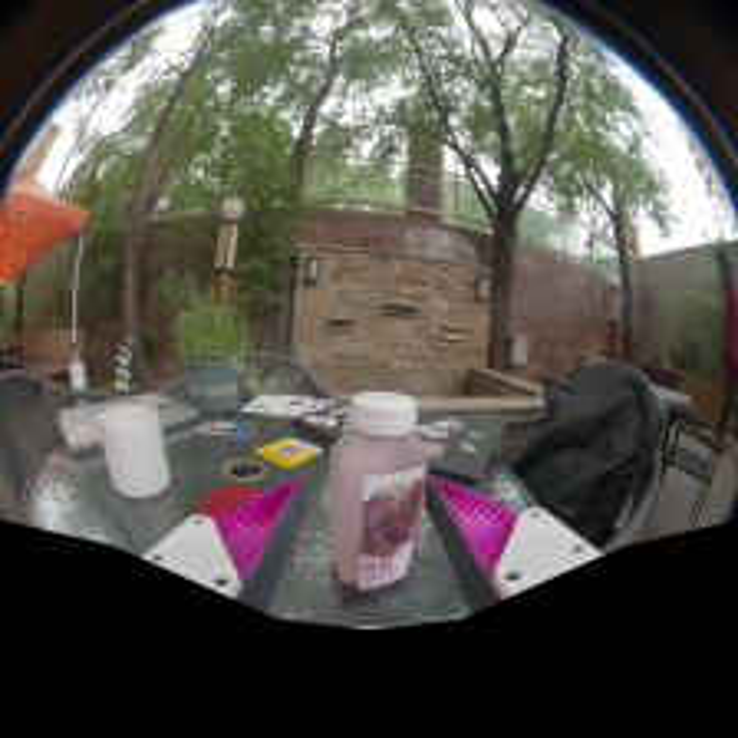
If you measured straight from the black chair located at (601, 446) to the white cup located at (133, 446) with a ruler, what would you get? Report lengths in centimetres. Answer in JSON. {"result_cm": 68.2}
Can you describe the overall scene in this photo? This is an outdoor patio with trees, chairs and a stone-faced wall in the background. In the foreground, a gripper reaches over a glass table that holds several items, including a drink, a white cup and some stickers.
Determine the distance from the potted plant located at (212, 340) to the spot at pixel (495, 288). Report lengths in centimetres. Answer in JSON. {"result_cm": 359.8}
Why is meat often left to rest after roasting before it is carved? Resting helps the meat hold on to its juices, so less runs out when it is cut.
The white cup located at (133, 446) and the black chair located at (601, 446): which one is nearer to the camera? Answer in JSON. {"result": "white cup"}
From the camera's point of view, is the stone wall located at (390, 304) or the potted plant located at (212, 340) farther away? Answer in JSON. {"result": "stone wall"}
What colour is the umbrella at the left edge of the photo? The umbrella is orange.
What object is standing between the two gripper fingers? It is a plastic bottle with a white cap and a fruit label.
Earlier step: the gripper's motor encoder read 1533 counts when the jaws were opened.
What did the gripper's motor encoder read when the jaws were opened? The motor encoder read 1533 counts.
